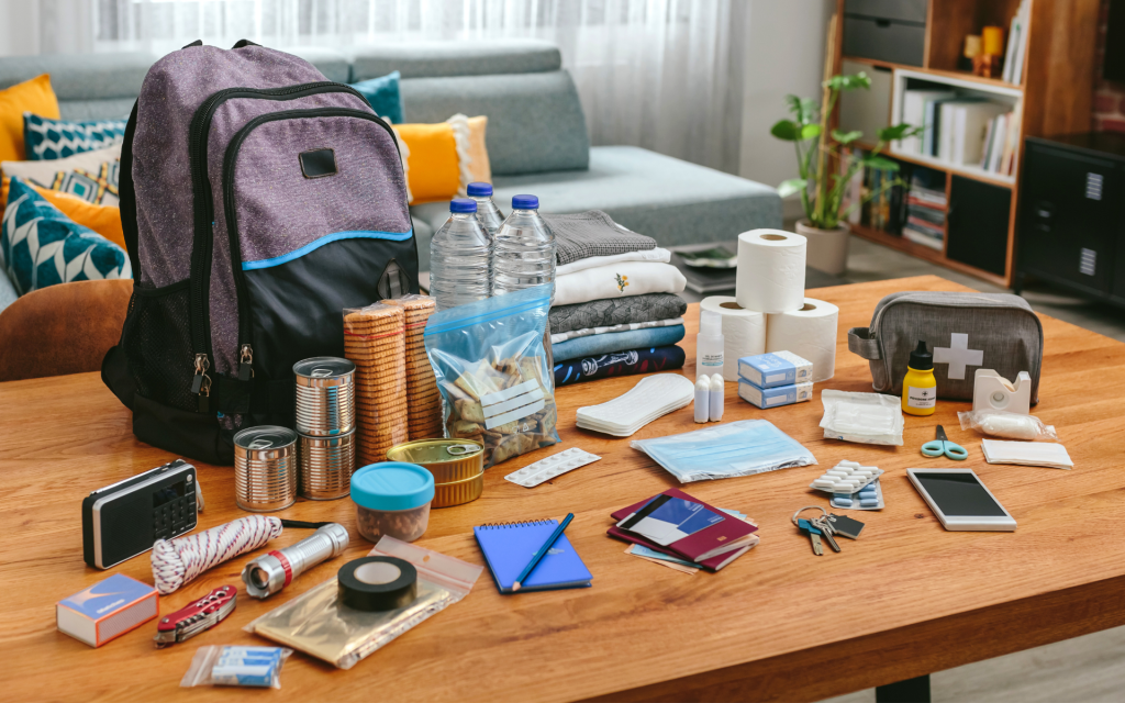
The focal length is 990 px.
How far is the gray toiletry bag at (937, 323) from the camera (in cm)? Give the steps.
Endpoints: (848, 337), (1042, 351)
True span ~ 24.7 cm
Span in pixels = sqrt((1042 - 848)**2 + (351 - 337)**2) = 195 px
Distance from the camera = focal length * true span / span in pixels = 990 * 24.7 / 195 = 125.4 cm
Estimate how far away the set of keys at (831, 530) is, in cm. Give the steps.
Endpoints: (805, 506), (852, 539)
True span ~ 5.5 cm
Span in pixels = sqrt((852 - 805)**2 + (539 - 506)**2) = 57 px
Distance from the camera = focal length * true span / span in pixels = 990 * 5.5 / 57 = 95.5 cm
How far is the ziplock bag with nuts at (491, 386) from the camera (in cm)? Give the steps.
Endpoints: (491, 297), (491, 466)
True span ~ 18.6 cm
Span in pixels = 466 - 297 = 169 px
Distance from the camera = focal length * true span / span in pixels = 990 * 18.6 / 169 = 109.0 cm
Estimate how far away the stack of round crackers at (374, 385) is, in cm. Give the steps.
Endpoints: (372, 304), (380, 461)
True span ~ 16.3 cm
Span in pixels = sqrt((380 - 372)**2 + (461 - 304)**2) = 157 px
Distance from the camera = focal length * true span / span in pixels = 990 * 16.3 / 157 = 102.8 cm
